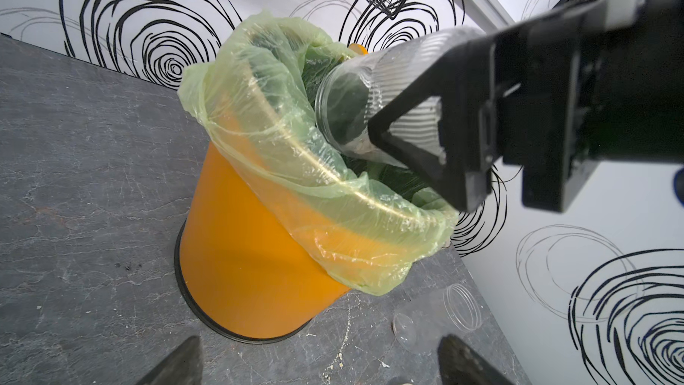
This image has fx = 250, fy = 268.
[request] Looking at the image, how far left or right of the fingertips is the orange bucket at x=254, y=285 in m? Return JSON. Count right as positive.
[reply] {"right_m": -0.062}
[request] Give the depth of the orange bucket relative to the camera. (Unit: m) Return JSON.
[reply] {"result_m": 0.234}
